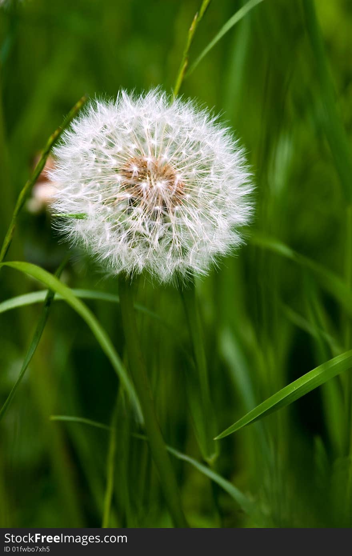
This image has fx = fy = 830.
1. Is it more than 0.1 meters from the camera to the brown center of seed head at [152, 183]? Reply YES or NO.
YES.
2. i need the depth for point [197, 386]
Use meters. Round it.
0.19 meters.
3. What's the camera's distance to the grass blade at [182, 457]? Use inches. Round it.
8 inches.
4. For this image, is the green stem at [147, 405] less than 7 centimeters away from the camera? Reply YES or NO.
NO.
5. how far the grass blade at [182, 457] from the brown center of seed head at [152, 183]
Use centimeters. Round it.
7 centimeters.
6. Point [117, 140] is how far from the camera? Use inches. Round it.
8 inches.
